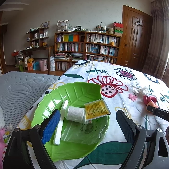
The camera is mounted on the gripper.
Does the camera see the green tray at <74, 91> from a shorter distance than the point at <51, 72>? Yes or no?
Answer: yes
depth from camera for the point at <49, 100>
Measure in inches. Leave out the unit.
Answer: 8.1
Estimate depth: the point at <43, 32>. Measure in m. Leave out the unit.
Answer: 1.824
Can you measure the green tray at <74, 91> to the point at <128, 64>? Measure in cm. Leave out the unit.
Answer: 206.1
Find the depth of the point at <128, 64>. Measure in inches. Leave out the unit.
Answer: 72.7
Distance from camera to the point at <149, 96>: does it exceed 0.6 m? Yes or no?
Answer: no
